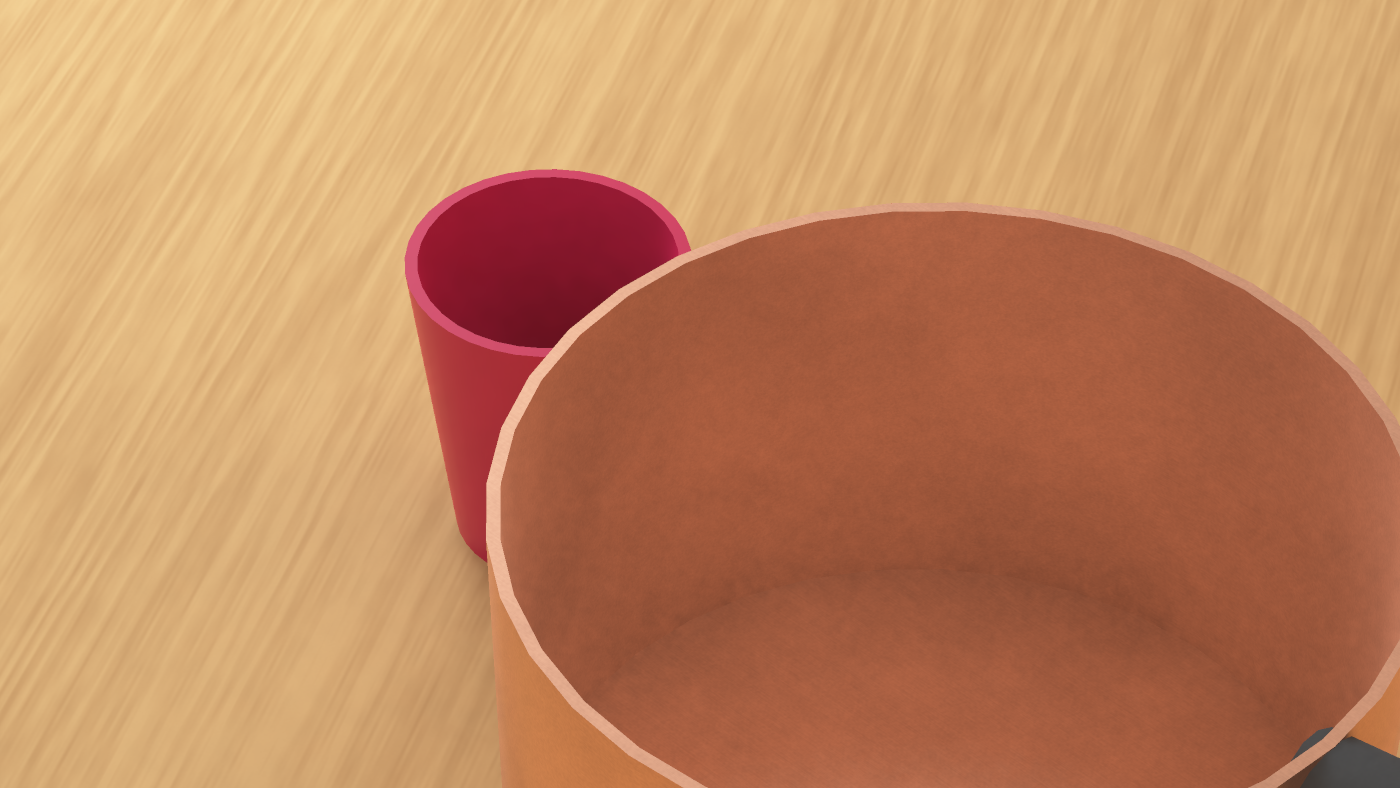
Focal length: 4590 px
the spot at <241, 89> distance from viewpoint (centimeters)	125.5
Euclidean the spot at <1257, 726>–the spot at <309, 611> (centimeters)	22.8
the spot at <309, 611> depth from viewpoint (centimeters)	110.7
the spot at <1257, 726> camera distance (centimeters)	107.7
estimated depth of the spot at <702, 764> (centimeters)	106.6
